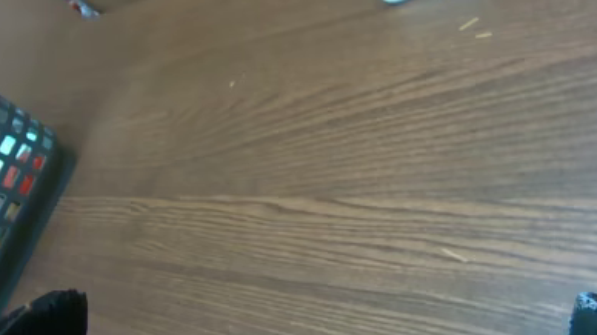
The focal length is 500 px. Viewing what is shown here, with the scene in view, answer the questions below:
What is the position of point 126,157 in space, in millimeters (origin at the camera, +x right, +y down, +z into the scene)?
(-224, -14, 665)

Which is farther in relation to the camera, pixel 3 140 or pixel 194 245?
pixel 3 140

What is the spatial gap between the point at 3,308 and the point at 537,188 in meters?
0.650

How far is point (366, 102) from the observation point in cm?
46.0

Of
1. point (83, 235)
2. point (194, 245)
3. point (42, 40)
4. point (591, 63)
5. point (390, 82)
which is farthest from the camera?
point (42, 40)

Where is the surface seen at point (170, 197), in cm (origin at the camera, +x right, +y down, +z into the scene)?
(-14.3, 3.3, 56.9)

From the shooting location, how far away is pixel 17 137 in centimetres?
67.7

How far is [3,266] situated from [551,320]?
64.2cm

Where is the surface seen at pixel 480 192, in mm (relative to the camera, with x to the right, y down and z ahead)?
(132, 18, 355)

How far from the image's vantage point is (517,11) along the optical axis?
405 millimetres

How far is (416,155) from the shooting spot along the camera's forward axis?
402 millimetres

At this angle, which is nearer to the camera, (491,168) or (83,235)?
(491,168)

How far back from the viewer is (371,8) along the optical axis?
51.6 centimetres

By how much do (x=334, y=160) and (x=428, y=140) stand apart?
90 mm

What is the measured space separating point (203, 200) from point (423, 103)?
0.251 m

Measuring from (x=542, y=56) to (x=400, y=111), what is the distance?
0.122 metres

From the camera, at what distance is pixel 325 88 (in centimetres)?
50.1

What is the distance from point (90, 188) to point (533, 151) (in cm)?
56.1

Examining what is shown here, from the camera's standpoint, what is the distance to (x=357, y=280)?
1.258 feet

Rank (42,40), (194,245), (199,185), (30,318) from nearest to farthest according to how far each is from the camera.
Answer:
(30,318), (194,245), (199,185), (42,40)

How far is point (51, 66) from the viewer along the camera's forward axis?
99.4 cm

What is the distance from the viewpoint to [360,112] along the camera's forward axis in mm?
458

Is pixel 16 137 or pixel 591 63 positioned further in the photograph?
pixel 16 137
